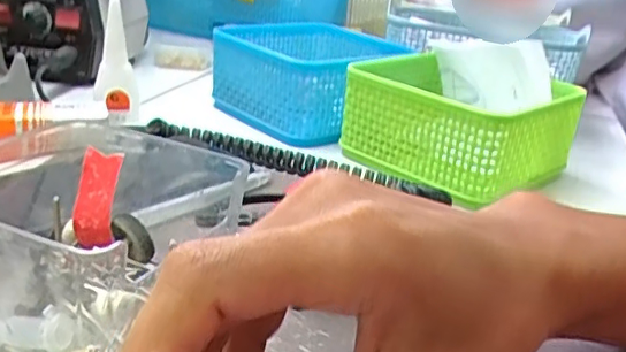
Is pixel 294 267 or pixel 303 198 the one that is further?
pixel 303 198

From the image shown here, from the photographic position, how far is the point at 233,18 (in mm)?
760

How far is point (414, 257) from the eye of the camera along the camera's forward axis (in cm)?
16.5

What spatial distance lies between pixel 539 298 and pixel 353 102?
27.0cm

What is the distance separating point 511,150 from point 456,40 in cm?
13.0

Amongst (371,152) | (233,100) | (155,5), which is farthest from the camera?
(155,5)

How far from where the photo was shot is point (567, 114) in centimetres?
45.0

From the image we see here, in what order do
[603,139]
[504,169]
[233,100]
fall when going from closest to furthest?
[504,169]
[233,100]
[603,139]

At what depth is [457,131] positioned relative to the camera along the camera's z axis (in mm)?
403

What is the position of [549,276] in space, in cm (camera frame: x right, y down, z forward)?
(7.3, 3.1, 20.4)

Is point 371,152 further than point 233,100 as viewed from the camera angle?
No

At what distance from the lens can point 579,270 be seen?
0.213 metres

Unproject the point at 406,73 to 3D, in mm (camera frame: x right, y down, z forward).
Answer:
(73, -80, 512)

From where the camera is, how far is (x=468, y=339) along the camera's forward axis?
17.8 centimetres

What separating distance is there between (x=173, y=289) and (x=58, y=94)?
45.6 centimetres

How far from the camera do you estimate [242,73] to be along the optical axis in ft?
1.653

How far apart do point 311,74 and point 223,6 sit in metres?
0.335

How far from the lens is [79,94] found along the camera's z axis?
0.548 m

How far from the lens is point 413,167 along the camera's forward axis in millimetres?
432

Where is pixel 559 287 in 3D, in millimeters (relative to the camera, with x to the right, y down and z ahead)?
(78, 35, 207)

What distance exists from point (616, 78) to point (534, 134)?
1.093 ft
